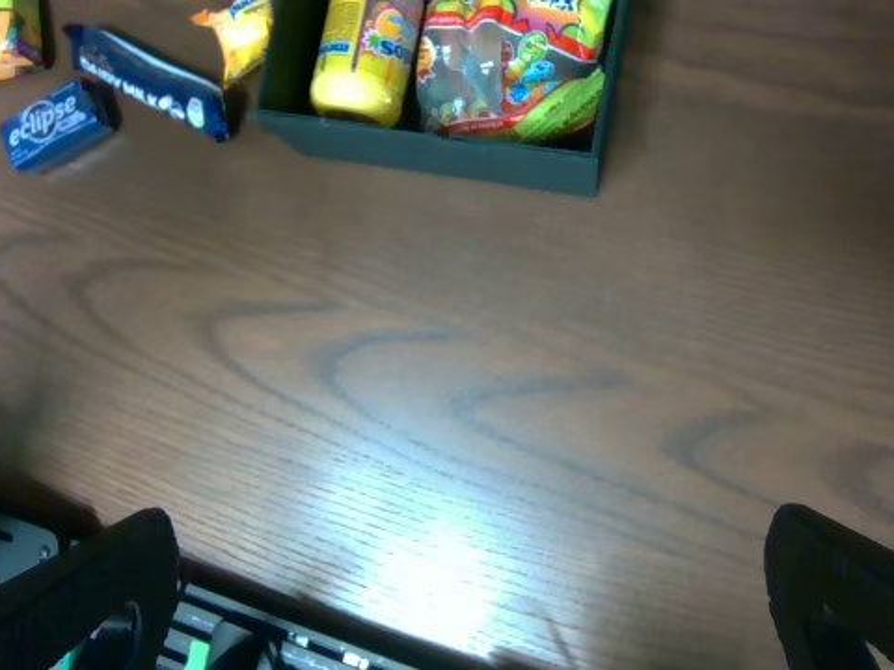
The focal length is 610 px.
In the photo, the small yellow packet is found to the left of the gripper.
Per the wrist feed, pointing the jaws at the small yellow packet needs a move up.
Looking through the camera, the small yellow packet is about 39.1 cm away.
